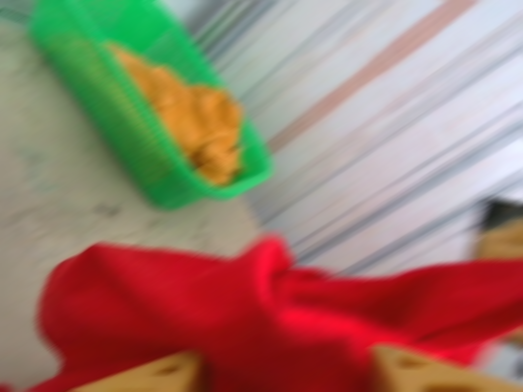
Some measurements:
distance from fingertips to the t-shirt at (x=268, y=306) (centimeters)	1.6
